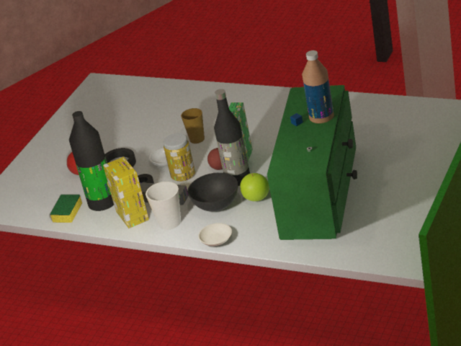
| depth reading for the bottle near (90, 163) | 3.6 metres |
| real distance the cup near (165, 204) to the bottle near (90, 163) | 0.3 metres |
| the cup near (165, 204) z distance from camera | 3.5 metres |
| the spot at (179, 336) depth from viewpoint | 4.7 metres |
| distance camera to the sponge near (65, 208) | 3.7 metres |
| distance camera to the spot at (279, 102) | 4.1 metres |
